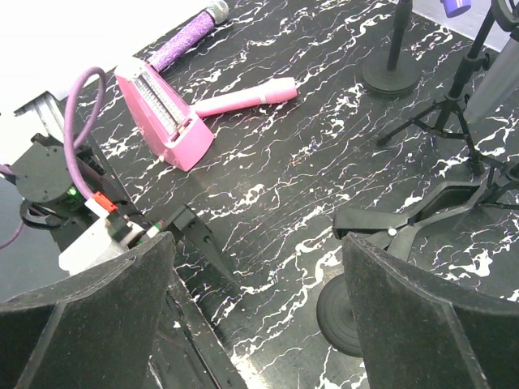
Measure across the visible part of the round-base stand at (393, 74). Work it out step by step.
Real size ≈ 10.5 cm
Edges: (362, 74), (421, 74)
Apparent size = 421 - 362 = 59 px
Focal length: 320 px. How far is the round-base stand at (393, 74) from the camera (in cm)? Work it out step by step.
Distance from the camera = focal length · real size / apparent size = 320 · 10.5 / 59 = 56.9 cm
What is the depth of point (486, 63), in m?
0.39
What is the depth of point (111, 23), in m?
0.77
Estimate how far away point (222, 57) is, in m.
0.73
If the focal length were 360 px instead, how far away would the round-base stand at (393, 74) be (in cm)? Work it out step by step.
Distance from the camera = focal length · real size / apparent size = 360 · 10.5 / 59 = 64.1 cm
